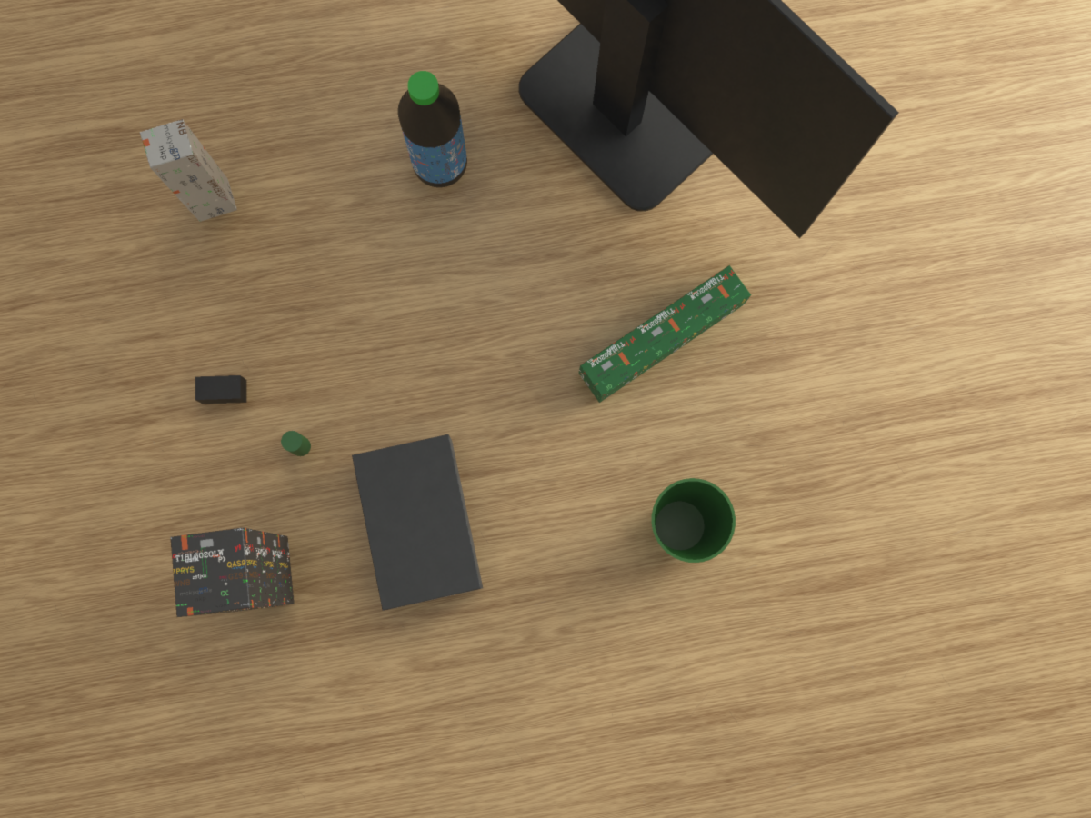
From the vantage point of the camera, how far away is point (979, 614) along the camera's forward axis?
1.24 meters

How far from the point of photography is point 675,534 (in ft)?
4.09

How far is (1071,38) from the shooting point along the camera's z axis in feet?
4.41

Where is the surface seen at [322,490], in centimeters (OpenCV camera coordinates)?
(-24.6, 9.0, 125.3)

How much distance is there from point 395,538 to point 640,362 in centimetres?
32.2

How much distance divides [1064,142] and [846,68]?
1.838 feet

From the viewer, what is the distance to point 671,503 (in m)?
1.25

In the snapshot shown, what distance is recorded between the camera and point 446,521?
1195 mm

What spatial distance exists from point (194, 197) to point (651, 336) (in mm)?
517

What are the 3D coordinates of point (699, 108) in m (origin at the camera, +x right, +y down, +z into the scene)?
(0.158, -0.307, 1.163)

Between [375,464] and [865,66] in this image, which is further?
[865,66]

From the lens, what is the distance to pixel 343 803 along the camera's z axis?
1203 mm

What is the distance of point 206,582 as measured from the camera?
104.3 centimetres

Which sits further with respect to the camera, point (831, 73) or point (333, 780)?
point (333, 780)

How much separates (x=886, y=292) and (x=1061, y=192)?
0.24 m

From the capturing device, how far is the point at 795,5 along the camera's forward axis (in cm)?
134.7

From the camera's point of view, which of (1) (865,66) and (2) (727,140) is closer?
(2) (727,140)
